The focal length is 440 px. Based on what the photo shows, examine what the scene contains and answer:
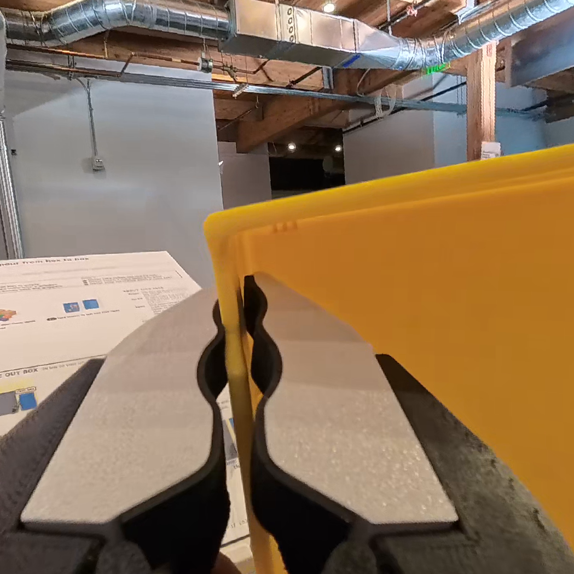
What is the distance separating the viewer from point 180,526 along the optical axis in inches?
2.58

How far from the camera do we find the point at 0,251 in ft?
12.44

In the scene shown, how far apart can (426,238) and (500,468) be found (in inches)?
5.13

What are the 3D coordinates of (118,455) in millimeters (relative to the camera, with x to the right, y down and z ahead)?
(-28, 28, 68)

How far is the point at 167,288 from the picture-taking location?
1.728ft

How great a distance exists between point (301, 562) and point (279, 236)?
0.12 m

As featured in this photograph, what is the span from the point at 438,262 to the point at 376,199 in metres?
0.09

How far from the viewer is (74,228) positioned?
4.21 m

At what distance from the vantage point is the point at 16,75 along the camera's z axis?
153.45 inches

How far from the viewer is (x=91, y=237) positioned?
4.30 m

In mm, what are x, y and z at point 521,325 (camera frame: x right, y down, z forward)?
(102, 18, 208)

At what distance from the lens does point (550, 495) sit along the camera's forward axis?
0.22m

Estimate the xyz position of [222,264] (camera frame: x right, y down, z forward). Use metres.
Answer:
(-0.017, -0.005, 0.110)

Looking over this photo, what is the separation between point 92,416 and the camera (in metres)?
0.07

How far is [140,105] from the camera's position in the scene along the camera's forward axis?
456.6cm
